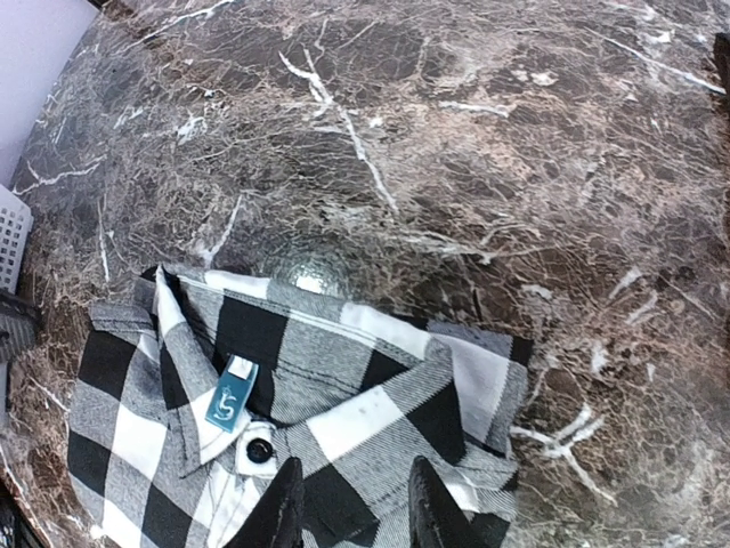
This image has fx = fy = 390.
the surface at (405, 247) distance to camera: 20.7 centimetres.
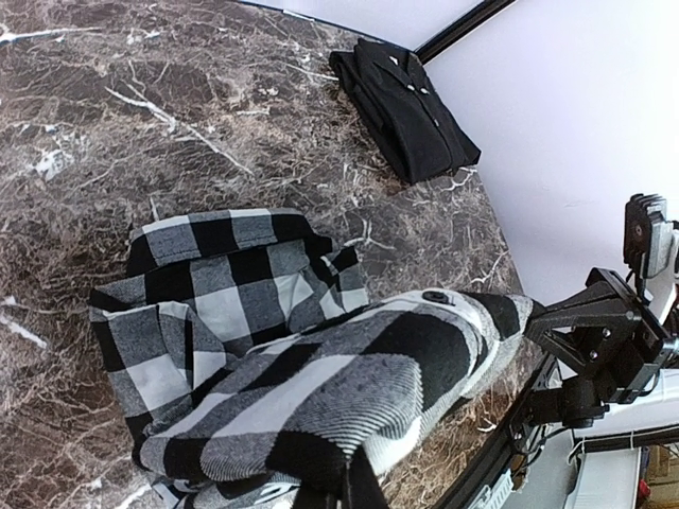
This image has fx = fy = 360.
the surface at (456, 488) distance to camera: 38.6 centimetres.
